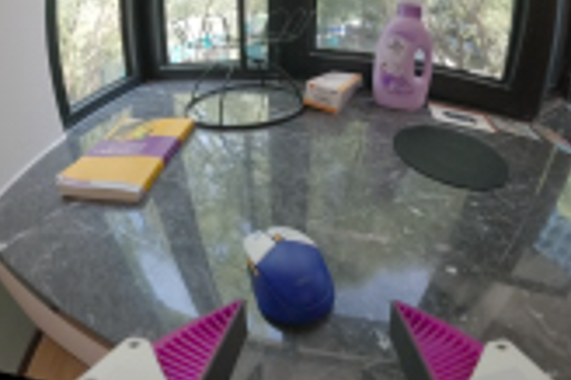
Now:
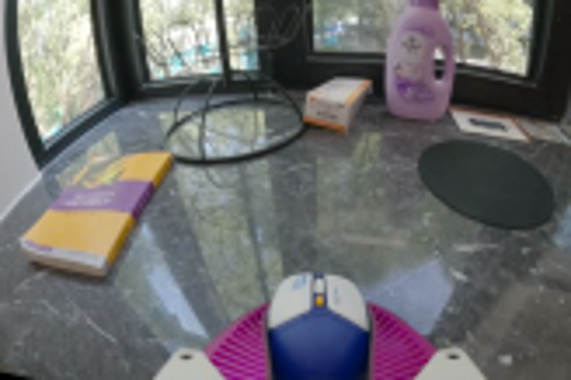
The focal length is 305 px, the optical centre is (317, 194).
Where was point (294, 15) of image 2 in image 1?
[301, 17]
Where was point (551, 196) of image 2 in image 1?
[506, 172]
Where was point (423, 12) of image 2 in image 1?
[407, 20]
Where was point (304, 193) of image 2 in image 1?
[301, 152]
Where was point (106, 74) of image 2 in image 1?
[128, 54]
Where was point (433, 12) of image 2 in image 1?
[416, 20]
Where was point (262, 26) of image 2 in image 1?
[274, 23]
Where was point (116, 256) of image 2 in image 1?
[149, 187]
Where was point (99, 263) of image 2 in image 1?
[135, 189]
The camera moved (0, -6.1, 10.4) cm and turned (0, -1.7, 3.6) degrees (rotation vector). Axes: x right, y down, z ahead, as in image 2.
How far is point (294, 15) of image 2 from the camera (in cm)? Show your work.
Same point in image 1: (301, 17)
Lens distortion: too large to triangulate
Estimated depth ≈ 55.1 cm
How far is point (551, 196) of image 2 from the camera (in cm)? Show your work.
Same point in image 1: (506, 172)
Lens distortion: too large to triangulate
Estimated depth ≈ 34.1 cm
